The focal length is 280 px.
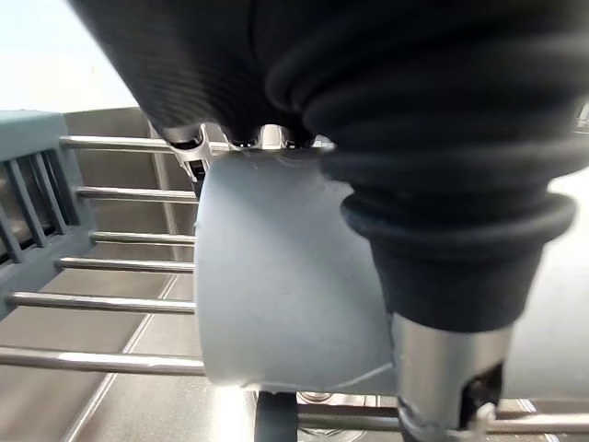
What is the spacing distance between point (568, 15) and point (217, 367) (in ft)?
0.353

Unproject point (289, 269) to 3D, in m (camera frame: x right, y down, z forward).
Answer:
(-0.003, 0.011, 0.080)

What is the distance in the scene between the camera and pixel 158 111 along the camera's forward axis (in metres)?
0.082

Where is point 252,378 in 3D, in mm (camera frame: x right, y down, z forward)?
(-15, 46, 87)

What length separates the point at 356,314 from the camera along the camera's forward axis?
7.9 cm

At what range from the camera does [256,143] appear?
10.4 cm

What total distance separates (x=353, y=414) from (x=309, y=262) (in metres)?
0.057

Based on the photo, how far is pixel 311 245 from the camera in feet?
0.264

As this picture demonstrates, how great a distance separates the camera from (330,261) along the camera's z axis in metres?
0.080

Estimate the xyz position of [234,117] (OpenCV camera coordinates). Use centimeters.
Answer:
(-2.0, -3.3, 8.1)

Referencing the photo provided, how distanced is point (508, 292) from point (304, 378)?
0.061 meters

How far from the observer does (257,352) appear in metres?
0.084

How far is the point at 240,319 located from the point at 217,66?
6.6cm

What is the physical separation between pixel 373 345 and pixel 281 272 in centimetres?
3.4

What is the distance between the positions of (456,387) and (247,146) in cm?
9.5

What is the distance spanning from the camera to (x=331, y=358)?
0.272 feet

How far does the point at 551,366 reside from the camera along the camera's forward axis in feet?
0.268

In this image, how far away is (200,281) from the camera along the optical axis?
8.3 centimetres
